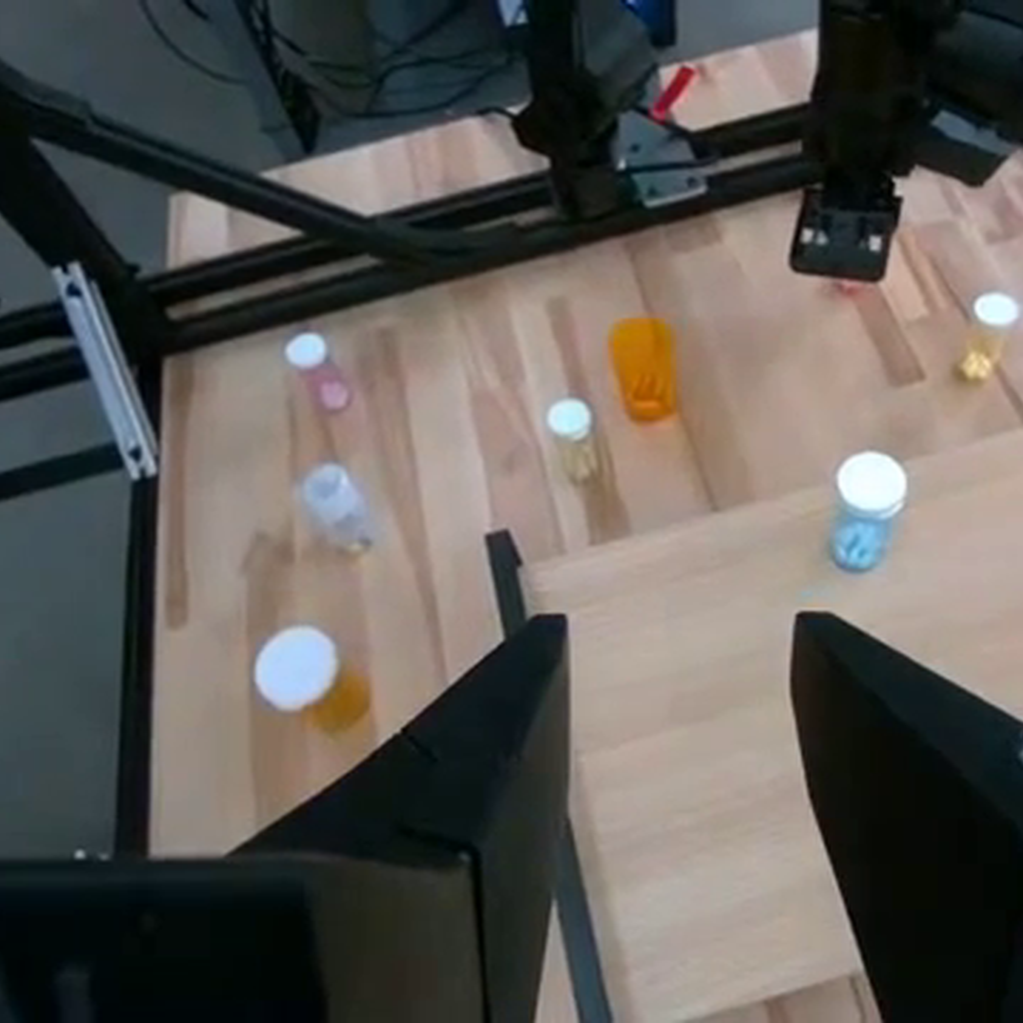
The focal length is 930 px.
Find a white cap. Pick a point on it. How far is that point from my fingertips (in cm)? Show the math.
Where the fingertips would meet: at (704, 662), depth ~ 10.9 cm
White cap: at (294, 666), depth ~ 50.8 cm
Ahead = object depth - fingertip depth = 50.8 - 10.9 = 39.9 cm
Right of the fingertips ~ -18.6 cm
Down from the fingertips ~ 7.0 cm
Total distance = sqrt(ahead**2 + right**2 + down**2) = sqrt(39.9**2 + (-18.6)**2 + 7.0**2) = 44.6 cm
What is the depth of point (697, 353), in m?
0.661
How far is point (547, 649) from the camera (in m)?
0.093
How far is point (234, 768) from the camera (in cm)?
55.1
